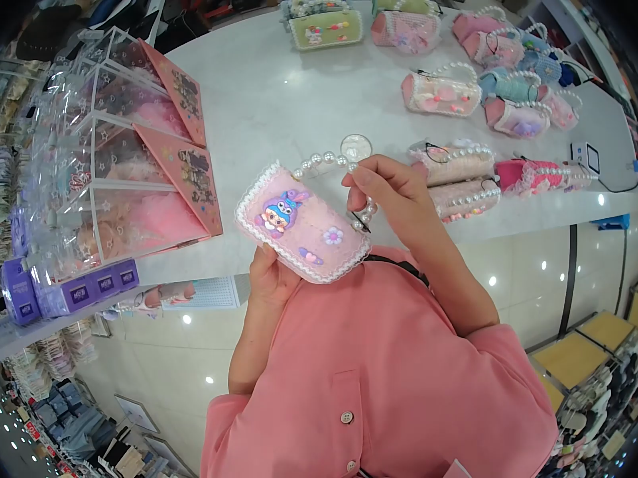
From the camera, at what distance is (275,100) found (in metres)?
0.473

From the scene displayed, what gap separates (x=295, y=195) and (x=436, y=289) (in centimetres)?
22.6

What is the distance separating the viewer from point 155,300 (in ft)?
2.210

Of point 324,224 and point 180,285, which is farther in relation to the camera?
point 180,285

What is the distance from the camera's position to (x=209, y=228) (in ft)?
1.457

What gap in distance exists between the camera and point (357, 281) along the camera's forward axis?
0.322 meters

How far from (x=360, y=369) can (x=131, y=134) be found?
426 millimetres

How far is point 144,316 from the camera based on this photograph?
5.362 ft

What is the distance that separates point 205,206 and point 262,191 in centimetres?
25.0

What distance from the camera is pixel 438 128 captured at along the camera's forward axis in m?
0.445

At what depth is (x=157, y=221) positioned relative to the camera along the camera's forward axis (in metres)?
0.314

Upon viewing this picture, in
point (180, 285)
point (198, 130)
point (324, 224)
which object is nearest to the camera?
point (324, 224)

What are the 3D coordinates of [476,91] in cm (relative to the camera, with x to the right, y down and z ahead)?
(31.4, -30.1, 34.4)

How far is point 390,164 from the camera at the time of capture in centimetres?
23.5

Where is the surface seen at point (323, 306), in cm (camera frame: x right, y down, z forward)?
(0.7, 8.6, 30.4)

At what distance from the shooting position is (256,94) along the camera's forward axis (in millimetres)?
474

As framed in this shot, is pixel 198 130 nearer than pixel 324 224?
No

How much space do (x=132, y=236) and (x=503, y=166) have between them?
2.271 feet

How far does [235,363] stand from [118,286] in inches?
15.03

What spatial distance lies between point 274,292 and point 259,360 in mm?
125

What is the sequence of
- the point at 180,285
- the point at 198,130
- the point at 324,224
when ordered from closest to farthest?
the point at 324,224 → the point at 198,130 → the point at 180,285

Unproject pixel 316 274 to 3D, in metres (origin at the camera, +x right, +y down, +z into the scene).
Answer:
(-0.003, 0.043, 0.295)
